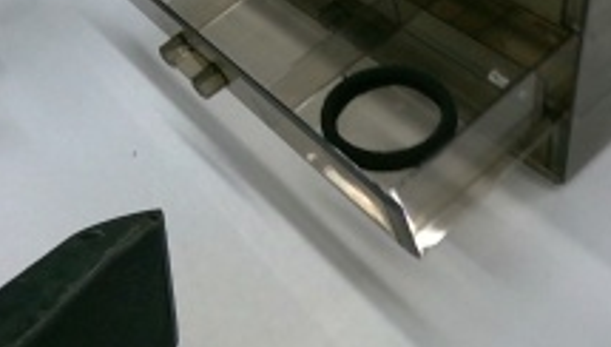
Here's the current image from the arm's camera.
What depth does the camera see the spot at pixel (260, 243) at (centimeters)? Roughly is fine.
approx. 24 cm
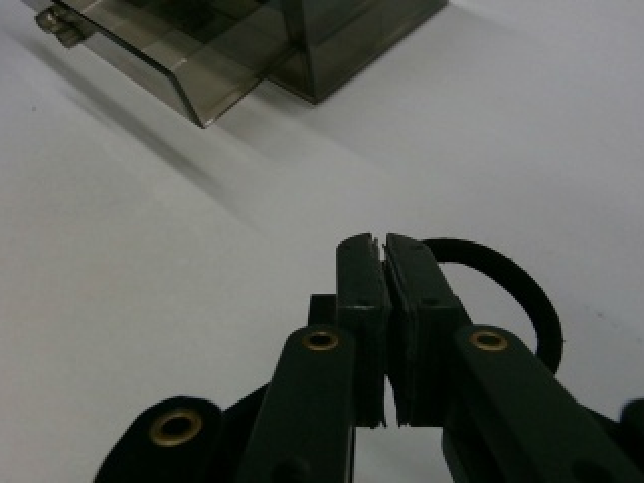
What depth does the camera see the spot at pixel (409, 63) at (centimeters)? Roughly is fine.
approx. 27 cm
